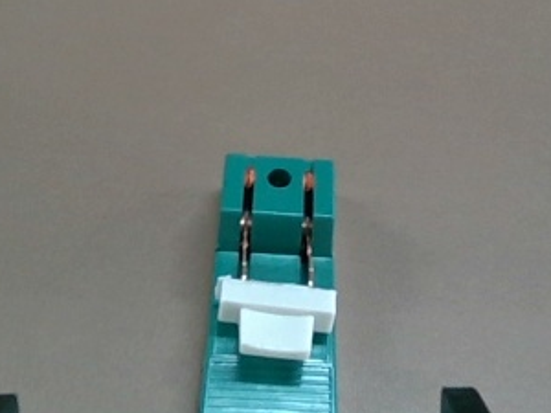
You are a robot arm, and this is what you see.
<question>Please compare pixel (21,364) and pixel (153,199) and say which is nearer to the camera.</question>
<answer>pixel (21,364)</answer>
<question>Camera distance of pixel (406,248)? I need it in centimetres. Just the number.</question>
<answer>29.6</answer>
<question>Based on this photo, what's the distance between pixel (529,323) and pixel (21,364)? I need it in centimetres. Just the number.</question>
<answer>18.9</answer>
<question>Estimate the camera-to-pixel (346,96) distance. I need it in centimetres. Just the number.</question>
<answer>34.6</answer>
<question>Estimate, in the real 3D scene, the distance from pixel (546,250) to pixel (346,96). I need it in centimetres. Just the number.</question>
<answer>11.6</answer>
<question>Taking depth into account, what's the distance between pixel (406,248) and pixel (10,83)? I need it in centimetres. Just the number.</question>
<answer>20.0</answer>
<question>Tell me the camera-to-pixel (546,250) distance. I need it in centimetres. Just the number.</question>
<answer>30.0</answer>
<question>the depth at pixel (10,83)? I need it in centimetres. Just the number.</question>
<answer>33.6</answer>
